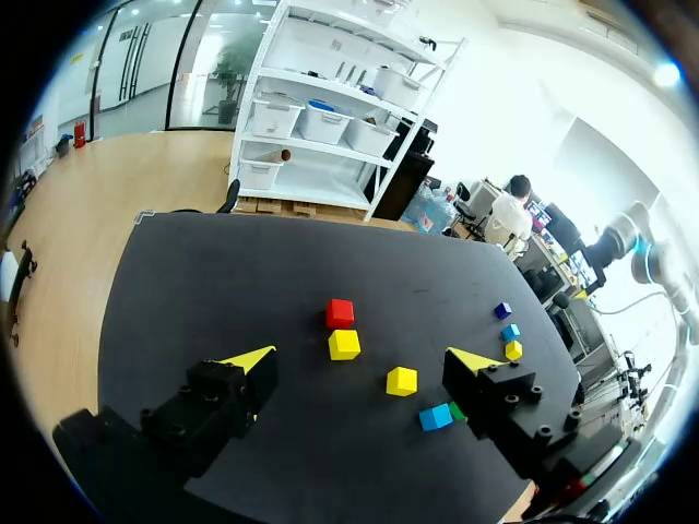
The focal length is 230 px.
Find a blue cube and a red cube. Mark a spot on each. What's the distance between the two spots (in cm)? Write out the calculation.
Blue cube: pixel (438, 417), depth ≈ 23.8 cm
Red cube: pixel (341, 310), depth ≈ 30.3 cm
Offset across the image ≈ 18.6 cm
Depth offset = 30.3 − 23.8 = 6.5 cm
Total distance = √(offset across the image² + depth offset²) = √(18.6² + 6.5²) = 19.7 cm
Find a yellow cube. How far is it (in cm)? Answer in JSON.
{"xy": [343, 343], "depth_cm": 26.9}
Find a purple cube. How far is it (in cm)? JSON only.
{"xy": [504, 310], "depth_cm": 48.6}
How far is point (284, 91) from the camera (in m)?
1.284
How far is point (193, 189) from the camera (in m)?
1.400
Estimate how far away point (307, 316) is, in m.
0.306
